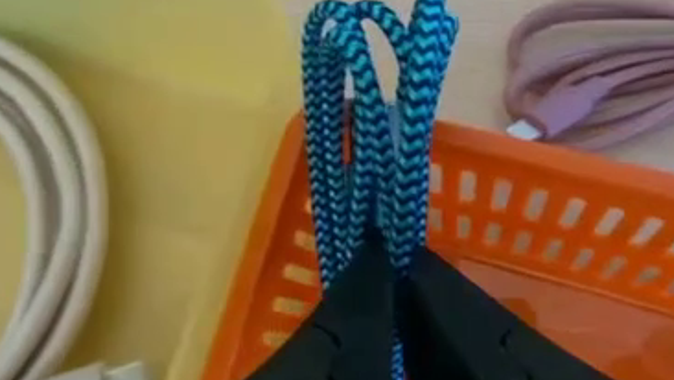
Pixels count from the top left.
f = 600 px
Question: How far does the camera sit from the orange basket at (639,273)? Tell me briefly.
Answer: Looks like 134mm.

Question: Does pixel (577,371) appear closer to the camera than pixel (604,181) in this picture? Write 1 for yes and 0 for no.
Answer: 1

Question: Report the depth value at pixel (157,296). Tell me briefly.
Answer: Approximately 178mm.

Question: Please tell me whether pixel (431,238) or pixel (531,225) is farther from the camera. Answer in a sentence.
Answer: My answer is pixel (431,238).

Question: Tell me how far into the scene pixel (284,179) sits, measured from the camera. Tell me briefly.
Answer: Approximately 113mm.

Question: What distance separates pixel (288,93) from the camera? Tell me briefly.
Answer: Looks like 178mm.

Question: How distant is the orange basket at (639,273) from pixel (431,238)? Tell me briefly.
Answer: roughly 48mm

